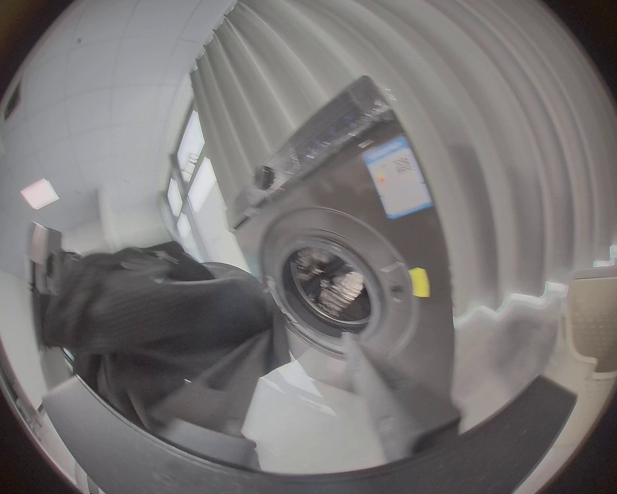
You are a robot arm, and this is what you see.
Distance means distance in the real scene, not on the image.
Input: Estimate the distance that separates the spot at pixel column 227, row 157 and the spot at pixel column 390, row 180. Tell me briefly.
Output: Around 121.9 cm, point to point.
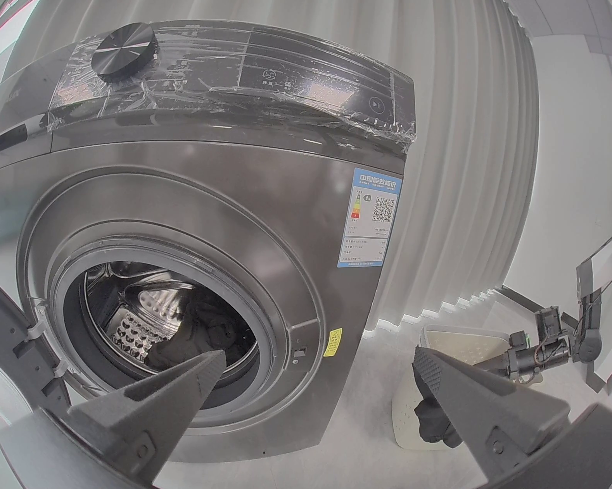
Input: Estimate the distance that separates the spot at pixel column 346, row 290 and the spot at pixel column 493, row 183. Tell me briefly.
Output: Around 137.2 cm, point to point.
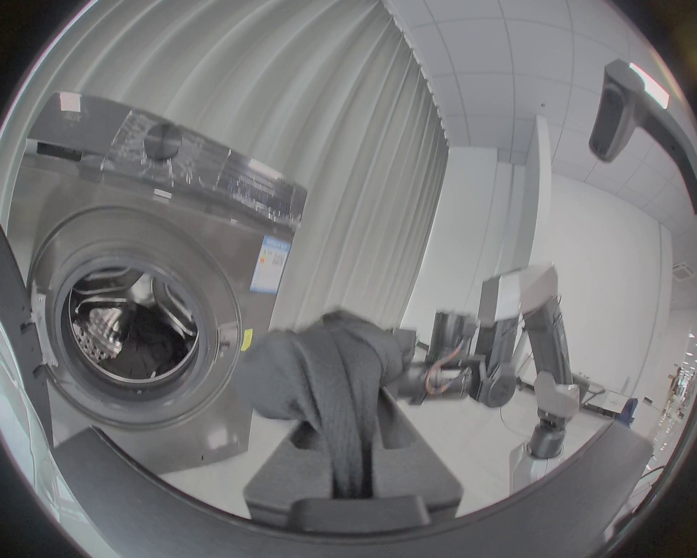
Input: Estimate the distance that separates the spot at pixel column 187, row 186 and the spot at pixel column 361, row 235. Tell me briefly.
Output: Around 111.2 cm, point to point.
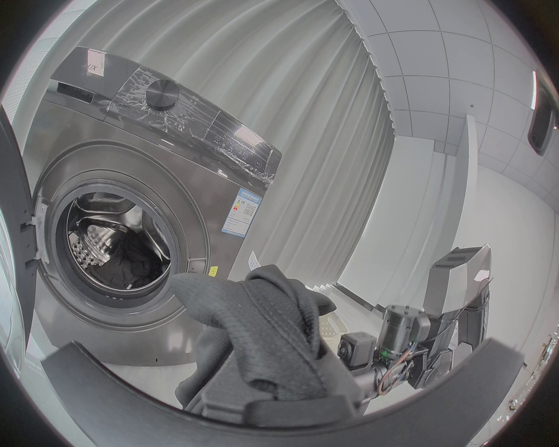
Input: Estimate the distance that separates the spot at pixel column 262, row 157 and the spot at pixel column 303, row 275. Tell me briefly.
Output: Around 139.9 cm, point to point.
